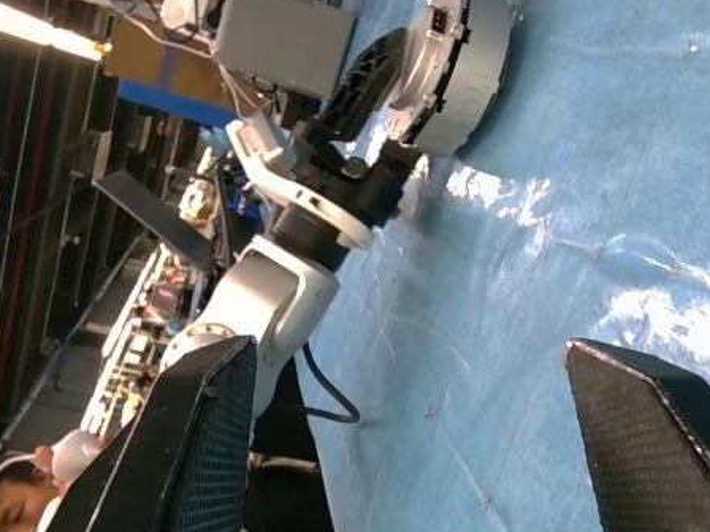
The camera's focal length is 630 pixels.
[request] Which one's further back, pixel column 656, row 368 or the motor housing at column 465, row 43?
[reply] motor housing at column 465, row 43
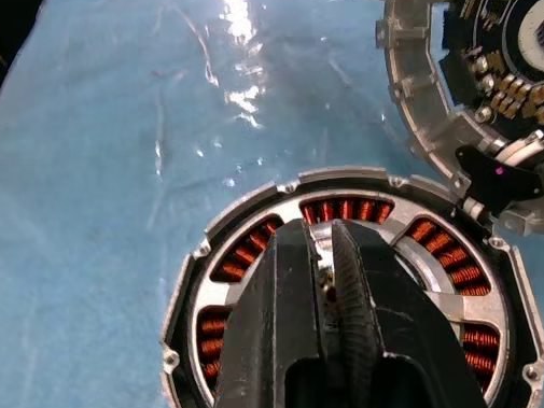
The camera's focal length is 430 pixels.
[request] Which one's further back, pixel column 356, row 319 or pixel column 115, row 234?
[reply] pixel column 115, row 234
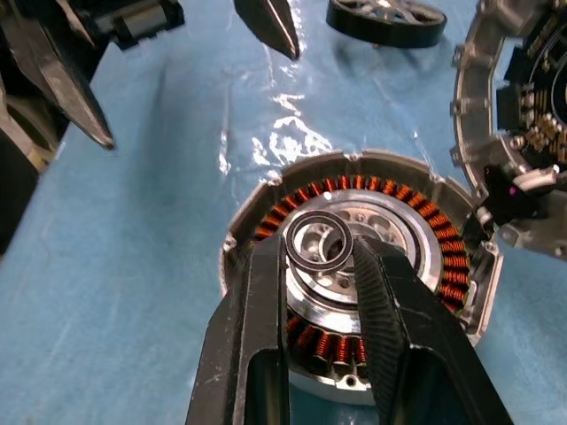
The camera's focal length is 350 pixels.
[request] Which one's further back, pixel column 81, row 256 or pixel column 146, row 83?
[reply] pixel column 146, row 83
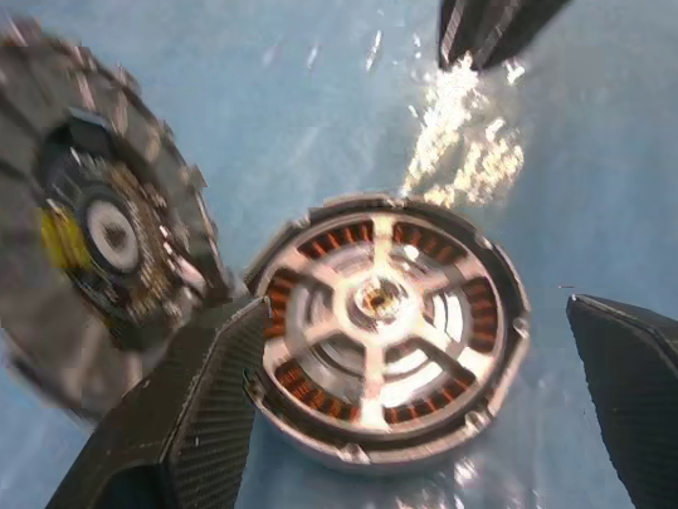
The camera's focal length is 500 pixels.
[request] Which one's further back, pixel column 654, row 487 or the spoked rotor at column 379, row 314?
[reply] spoked rotor at column 379, row 314
